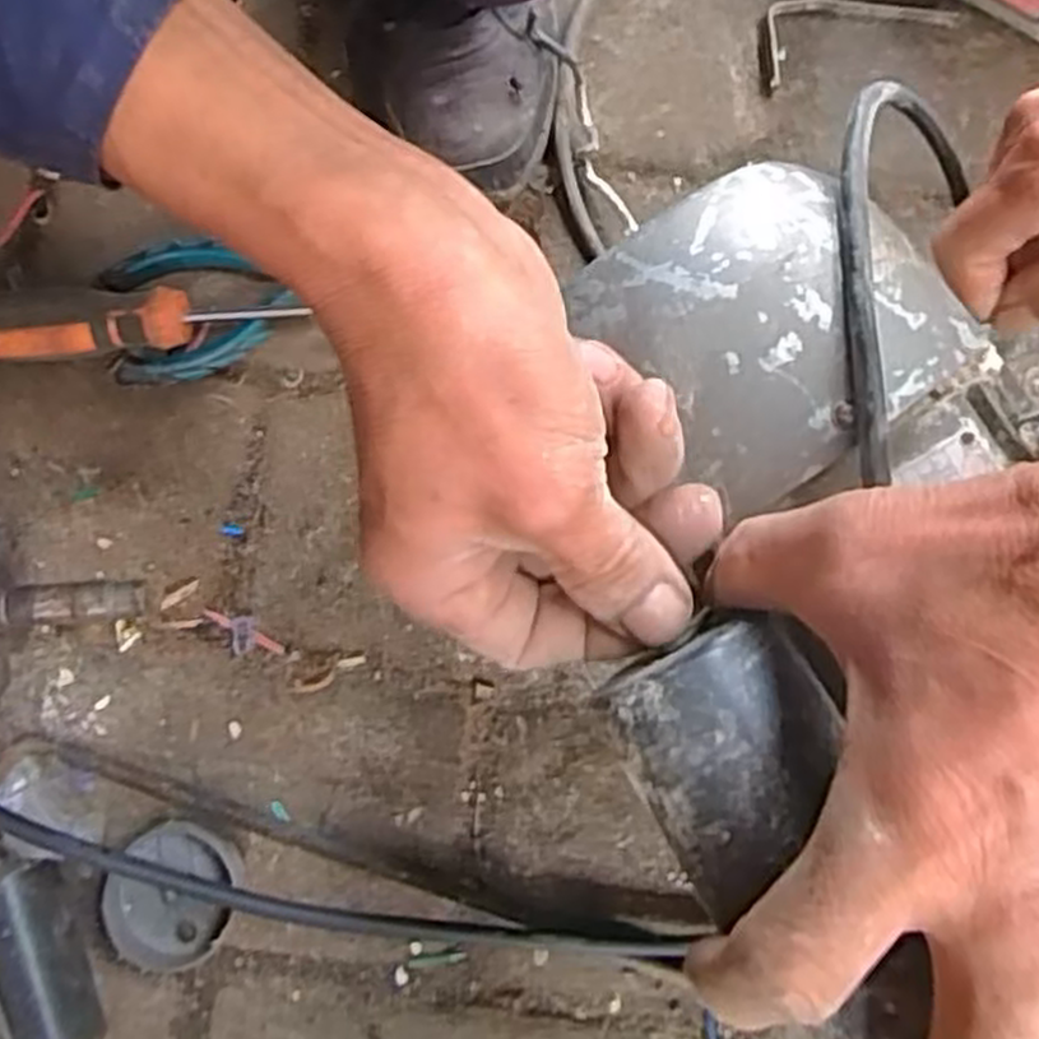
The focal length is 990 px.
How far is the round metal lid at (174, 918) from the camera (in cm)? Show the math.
Opposite edges: (170, 818), (170, 973)
Physical span: about 6.4 cm
Span in pixels = 973 - 818 = 155 px
Depth = focal length * physical span / span in pixels = 990 * 6.4 / 155 = 40.9 cm
